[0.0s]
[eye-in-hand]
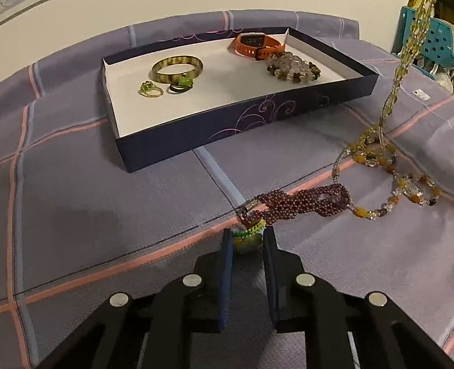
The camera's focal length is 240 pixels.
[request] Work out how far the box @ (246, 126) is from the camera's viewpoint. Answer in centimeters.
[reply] The camera is 18.9 cm from the box @ (246, 126).
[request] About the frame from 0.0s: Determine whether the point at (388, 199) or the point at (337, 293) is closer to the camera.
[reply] The point at (337, 293) is nearer the lens.
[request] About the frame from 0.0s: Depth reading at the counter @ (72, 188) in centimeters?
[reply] I'd say 15.2 cm.
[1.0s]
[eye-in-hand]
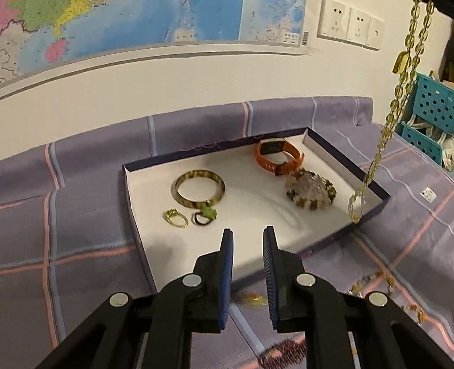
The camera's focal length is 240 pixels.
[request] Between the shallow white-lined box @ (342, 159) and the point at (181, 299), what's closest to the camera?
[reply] The point at (181, 299), by the look of it.
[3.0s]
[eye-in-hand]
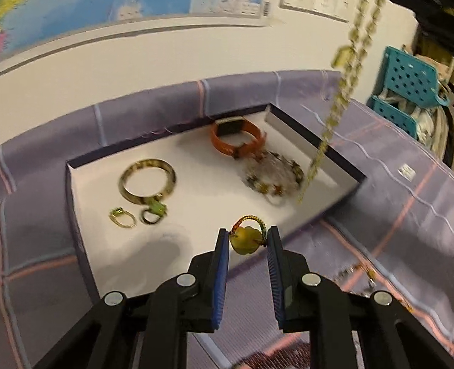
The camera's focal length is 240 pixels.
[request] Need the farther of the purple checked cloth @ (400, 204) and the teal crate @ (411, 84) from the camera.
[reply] Probably the teal crate.
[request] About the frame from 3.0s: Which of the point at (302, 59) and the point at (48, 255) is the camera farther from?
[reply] That would be the point at (302, 59).
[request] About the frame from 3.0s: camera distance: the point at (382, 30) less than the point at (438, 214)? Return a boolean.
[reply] false
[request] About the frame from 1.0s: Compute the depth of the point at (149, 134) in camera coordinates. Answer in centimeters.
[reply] Approximately 34.7 cm.
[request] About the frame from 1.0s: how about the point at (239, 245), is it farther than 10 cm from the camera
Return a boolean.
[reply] true
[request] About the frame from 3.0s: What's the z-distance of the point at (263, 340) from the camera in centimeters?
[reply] 15.2 cm.
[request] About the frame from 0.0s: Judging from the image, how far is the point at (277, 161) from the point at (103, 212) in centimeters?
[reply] Just about 12.9 cm.
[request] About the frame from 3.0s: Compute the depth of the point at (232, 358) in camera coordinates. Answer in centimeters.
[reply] It's roughly 14.1 cm from the lens.
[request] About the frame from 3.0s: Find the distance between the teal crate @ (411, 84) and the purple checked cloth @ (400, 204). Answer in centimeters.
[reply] That's roughly 66.8 cm.
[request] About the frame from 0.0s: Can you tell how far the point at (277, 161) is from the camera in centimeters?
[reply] I'd estimate 17.2 cm.
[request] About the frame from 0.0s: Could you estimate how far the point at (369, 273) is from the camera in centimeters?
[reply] That's 11.6 cm.
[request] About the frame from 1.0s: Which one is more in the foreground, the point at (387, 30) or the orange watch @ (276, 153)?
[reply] The orange watch @ (276, 153) is in front.
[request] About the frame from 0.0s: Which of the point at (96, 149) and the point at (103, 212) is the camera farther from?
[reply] The point at (96, 149).
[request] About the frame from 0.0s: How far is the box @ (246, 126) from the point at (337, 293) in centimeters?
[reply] About 15.0 cm.
